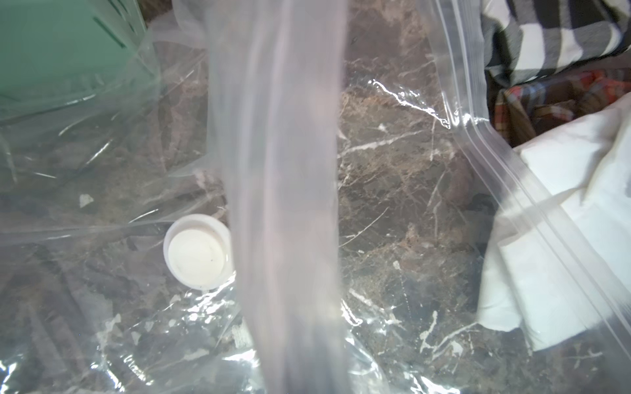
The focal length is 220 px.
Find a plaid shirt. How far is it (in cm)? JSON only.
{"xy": [535, 105], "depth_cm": 23.6}
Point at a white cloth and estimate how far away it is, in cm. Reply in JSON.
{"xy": [570, 149], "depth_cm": 22.2}
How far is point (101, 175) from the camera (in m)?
0.17
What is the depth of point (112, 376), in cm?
18.0
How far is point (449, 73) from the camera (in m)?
0.23
